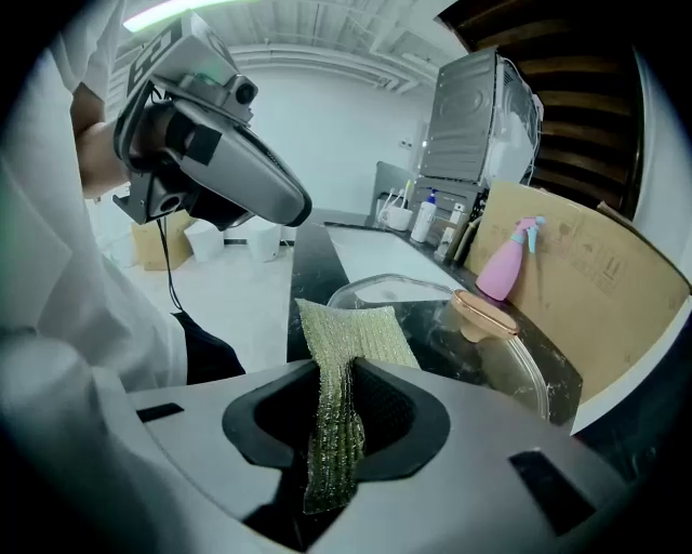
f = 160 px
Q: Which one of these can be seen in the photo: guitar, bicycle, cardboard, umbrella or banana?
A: Cardboard
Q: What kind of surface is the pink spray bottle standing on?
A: A dark, shiny countertop
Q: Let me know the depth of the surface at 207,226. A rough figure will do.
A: 1699 millimetres
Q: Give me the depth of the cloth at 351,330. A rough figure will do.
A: 113 millimetres
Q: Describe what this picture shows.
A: A gripper holds a glittery green-gold scouring cloth near a clear lid, with a pink spray bottle and other bottles behind it and a person in white holding another device at the left.
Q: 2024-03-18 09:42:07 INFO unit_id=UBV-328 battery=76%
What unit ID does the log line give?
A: UBV-328
